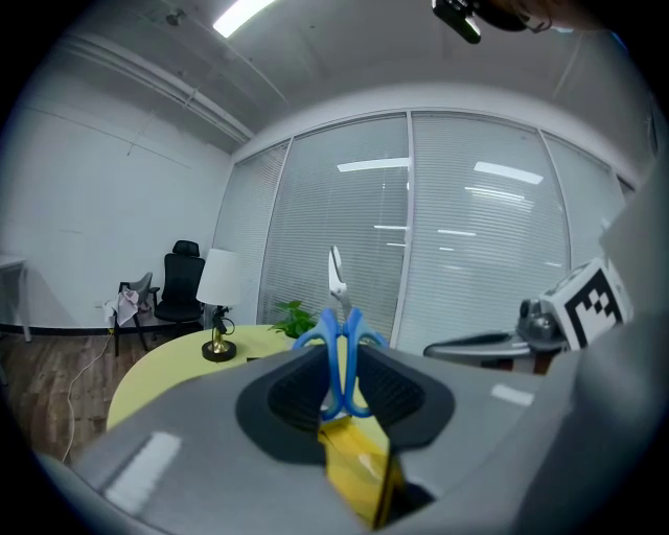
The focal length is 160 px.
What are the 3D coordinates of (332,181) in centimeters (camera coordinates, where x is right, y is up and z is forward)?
(-2.8, 62.8, 107.7)

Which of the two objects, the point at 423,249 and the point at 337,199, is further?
the point at 337,199

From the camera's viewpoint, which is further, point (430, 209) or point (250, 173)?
point (250, 173)

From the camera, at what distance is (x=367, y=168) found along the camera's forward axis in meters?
0.975

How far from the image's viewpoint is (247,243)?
1407mm

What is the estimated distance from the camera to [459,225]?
2.362 feet

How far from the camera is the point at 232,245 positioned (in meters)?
1.529

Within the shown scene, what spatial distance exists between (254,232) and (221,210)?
974 millimetres

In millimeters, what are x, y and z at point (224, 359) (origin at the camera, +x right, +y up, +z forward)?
(-391, -326, 430)

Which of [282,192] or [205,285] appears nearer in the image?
[205,285]

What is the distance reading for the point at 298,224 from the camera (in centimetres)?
116.4

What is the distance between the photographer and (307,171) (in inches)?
46.71

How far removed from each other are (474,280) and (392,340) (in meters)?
0.544

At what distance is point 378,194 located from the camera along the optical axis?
3.041ft

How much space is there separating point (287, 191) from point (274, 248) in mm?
505

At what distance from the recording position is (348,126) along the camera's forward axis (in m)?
1.077

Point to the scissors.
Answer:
(339, 315)

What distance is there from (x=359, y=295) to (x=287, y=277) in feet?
1.831
